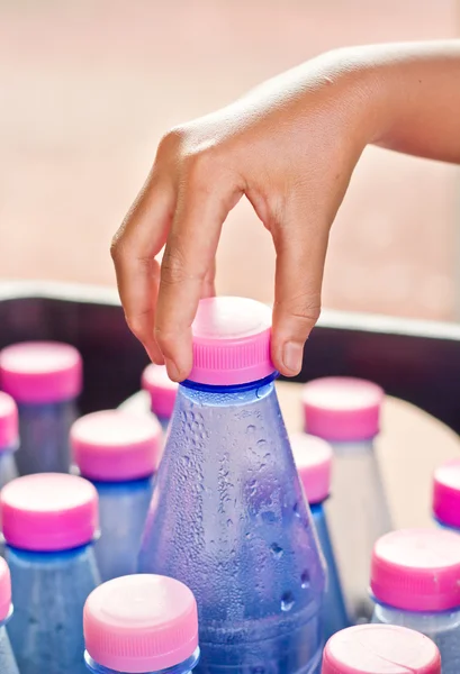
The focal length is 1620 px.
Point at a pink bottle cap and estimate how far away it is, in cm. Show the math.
Pixel: (380, 652)
Opposite edges: (324, 650), (439, 653)
Size in the image = √((439 - 324)² + (653 - 650)²) = 115 px
True size ≈ 3.8 cm
Distance from the camera = focal length × true size / size in the image = 1620 × 3.8 / 115 = 53.5 cm
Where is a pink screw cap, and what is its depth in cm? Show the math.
Pixel: (116, 445)
Opposite edges: (71, 445), (160, 446)
Size in the image = √((160 - 71)² + (446 - 445)²) = 89 px
True size ≈ 3.8 cm
Distance from the camera = focal length × true size / size in the image = 1620 × 3.8 / 89 = 69.2 cm
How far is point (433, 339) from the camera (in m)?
0.769
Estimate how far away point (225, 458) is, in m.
0.590
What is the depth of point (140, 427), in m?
0.711
